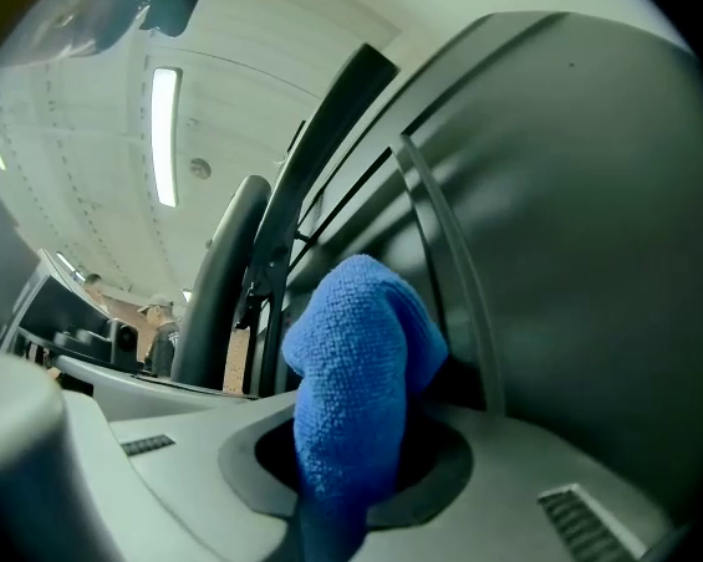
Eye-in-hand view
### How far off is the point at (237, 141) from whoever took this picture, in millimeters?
1168 millimeters

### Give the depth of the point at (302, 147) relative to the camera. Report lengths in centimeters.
10.3 centimeters

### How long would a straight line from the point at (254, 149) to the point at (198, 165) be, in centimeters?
47.2 centimeters

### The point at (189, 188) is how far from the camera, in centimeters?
143.2 centimeters

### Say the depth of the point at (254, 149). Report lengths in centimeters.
126.3 centimeters

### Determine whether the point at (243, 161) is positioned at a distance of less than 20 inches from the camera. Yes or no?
No

